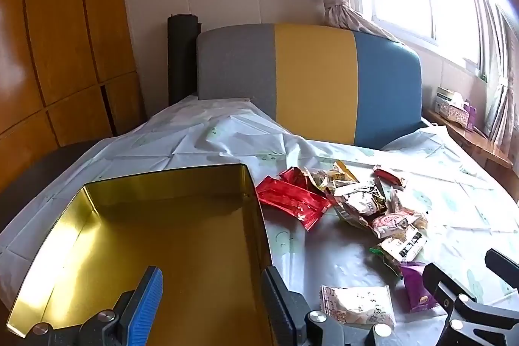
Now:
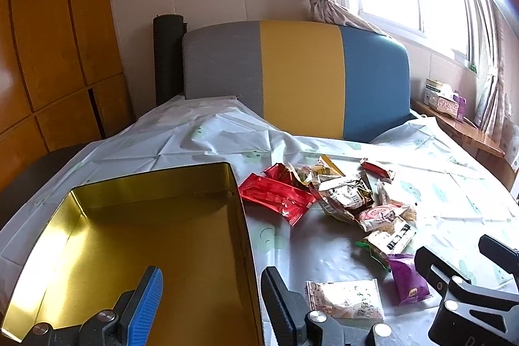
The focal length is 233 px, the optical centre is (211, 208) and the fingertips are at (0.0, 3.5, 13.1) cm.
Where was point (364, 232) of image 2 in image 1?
[378, 238]
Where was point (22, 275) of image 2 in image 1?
[30, 270]
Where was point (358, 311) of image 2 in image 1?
[370, 317]
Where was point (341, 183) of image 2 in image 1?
[356, 189]
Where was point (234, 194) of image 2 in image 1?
[249, 196]
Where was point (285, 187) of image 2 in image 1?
[301, 191]
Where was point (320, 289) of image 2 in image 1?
[334, 294]
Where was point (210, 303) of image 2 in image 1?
[224, 305]
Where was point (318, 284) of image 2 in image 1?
[332, 289]
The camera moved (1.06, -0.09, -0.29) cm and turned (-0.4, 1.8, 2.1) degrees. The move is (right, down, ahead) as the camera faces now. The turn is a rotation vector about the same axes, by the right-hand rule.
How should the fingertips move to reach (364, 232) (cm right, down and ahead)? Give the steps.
Same point in image 1: (378, 238)
Lens distortion: too large to triangulate
Depth by eye ~ 24.8 cm
Right of the camera ~ 19.5 cm
Down from the camera ~ 3.0 cm
Offset = (right, down, depth) - fingertips = (19.5, 3.0, 24.8) - (0.0, 3.5, 13.1) = (19.5, -0.5, 11.7) cm
Would the fingertips close on that exact spot? no
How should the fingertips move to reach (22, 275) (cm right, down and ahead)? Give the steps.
Same point in image 1: (30, 270)
Lens distortion: too large to triangulate
Depth by eye ~ 21.1 cm
Right of the camera ~ -23.6 cm
Down from the camera ~ 8.3 cm
Offset = (right, down, depth) - fingertips = (-23.6, 8.3, 21.1) - (0.0, 3.5, 13.1) = (-23.6, 4.8, 8.0) cm
Would the fingertips close on that exact spot? no
